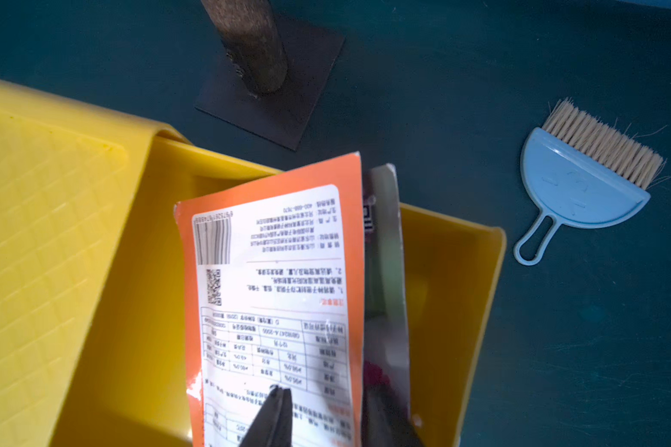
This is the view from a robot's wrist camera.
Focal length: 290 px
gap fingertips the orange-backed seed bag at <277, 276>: 0.052 m
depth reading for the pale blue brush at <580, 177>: 0.297 m
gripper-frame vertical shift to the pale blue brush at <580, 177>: up: 0.013 m
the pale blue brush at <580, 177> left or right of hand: right
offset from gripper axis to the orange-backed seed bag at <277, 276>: left: 0.024 m, then up: 0.024 m
